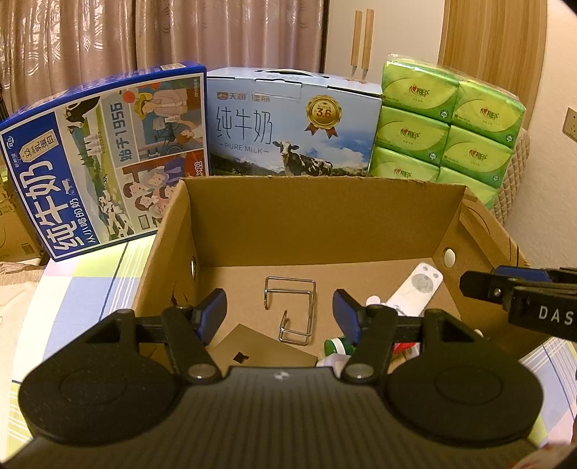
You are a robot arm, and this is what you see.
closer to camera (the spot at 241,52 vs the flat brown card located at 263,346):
The flat brown card located at 263,346
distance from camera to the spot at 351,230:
306mm
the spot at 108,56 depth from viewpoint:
882mm
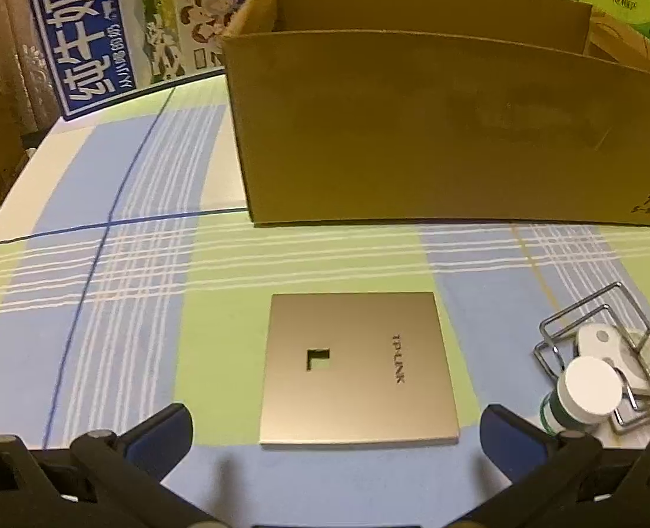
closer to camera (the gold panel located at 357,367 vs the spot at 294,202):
The gold panel located at 357,367
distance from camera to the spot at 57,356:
218mm
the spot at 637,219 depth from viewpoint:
281mm
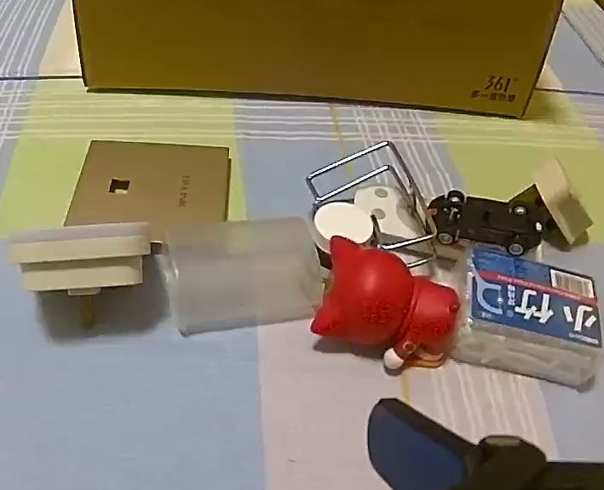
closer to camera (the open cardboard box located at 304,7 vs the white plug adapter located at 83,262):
The white plug adapter
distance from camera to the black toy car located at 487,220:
337mm
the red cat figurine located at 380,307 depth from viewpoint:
291mm
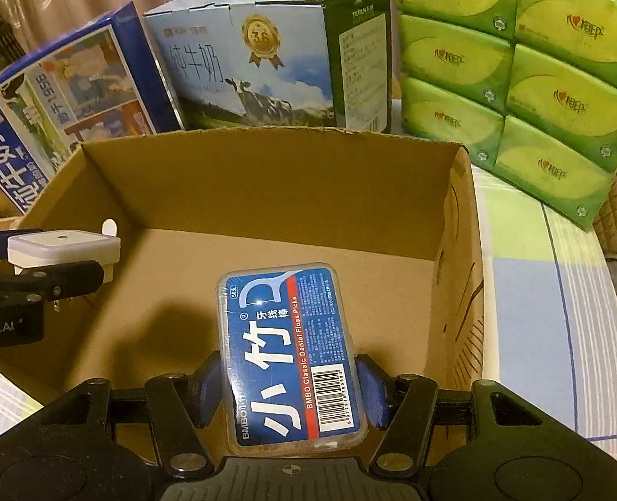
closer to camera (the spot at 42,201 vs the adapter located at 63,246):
The adapter located at 63,246
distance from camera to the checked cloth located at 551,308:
262mm
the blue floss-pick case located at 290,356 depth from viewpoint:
123mm
